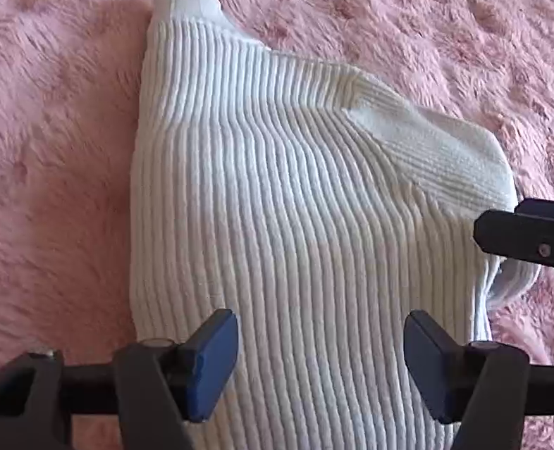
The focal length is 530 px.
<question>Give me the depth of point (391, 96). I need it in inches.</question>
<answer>13.8 in</answer>
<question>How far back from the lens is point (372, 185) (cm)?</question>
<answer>26.5 cm</answer>
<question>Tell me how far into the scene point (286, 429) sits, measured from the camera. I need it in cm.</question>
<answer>19.5 cm</answer>
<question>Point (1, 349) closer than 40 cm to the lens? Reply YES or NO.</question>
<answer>YES</answer>
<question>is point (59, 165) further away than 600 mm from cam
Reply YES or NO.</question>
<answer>NO</answer>
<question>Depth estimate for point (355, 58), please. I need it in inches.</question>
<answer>16.8 in</answer>
